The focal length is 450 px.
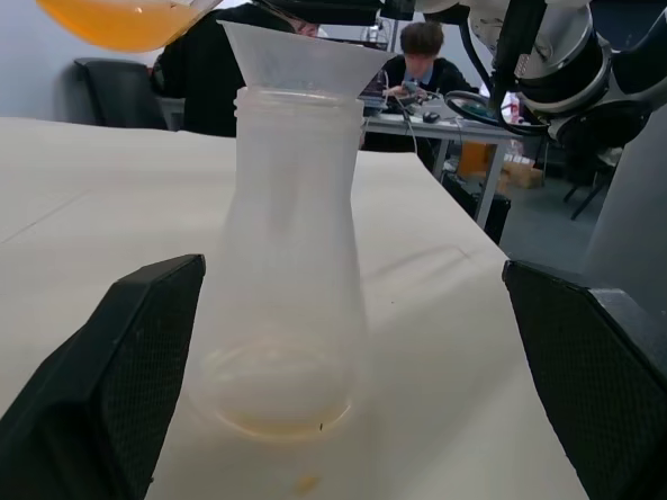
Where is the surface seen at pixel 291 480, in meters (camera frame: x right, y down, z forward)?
(-0.018, 0.096, 0.185)

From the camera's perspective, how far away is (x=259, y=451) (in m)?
0.20

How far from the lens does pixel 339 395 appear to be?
0.23 metres

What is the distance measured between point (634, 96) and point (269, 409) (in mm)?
346

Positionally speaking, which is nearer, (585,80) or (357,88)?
(357,88)

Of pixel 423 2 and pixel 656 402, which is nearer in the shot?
pixel 656 402

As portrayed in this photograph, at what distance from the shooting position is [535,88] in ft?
1.09

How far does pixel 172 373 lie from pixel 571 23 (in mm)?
335

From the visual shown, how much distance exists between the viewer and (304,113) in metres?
0.14

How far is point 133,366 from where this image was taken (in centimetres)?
6.3

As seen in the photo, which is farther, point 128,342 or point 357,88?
point 357,88

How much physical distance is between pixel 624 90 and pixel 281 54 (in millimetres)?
321

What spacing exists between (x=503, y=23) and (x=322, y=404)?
0.788 feet

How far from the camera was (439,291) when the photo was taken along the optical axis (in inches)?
13.68

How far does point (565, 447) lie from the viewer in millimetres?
79

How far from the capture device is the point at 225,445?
0.19 m

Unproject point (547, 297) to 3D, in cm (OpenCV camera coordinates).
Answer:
(4.1, 0.9, 8.5)

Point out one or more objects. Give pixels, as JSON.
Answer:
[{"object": "bottle", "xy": [287, 267]}]
